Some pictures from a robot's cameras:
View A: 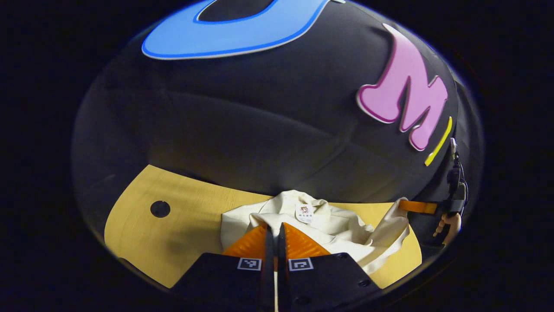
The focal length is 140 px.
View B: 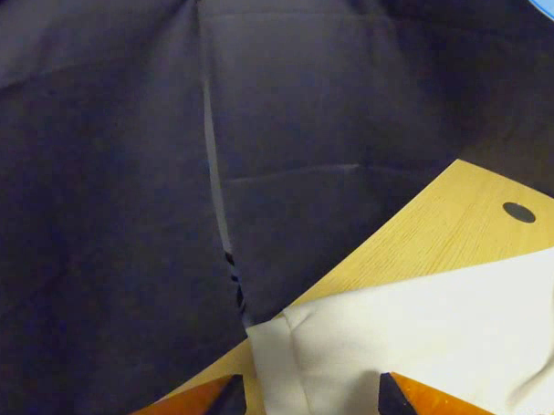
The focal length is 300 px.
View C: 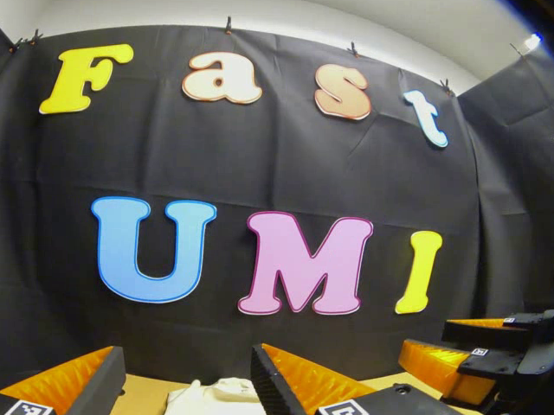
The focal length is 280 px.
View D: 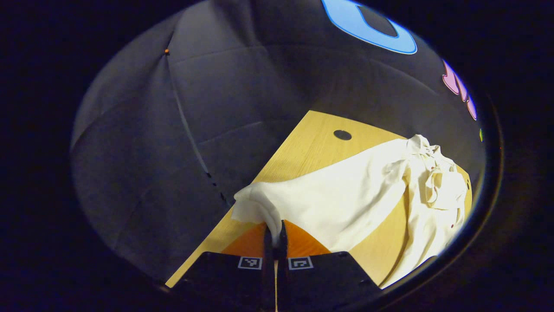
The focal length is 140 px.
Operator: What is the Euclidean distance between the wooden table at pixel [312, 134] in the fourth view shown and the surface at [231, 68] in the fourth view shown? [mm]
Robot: 350 millimetres
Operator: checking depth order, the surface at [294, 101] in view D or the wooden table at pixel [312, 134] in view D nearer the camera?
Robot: the wooden table at pixel [312, 134] in view D
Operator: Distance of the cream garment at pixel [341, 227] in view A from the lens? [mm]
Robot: 332 millimetres
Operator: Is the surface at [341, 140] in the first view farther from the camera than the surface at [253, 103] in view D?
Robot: no
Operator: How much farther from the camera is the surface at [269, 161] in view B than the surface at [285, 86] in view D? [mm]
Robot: 89 millimetres
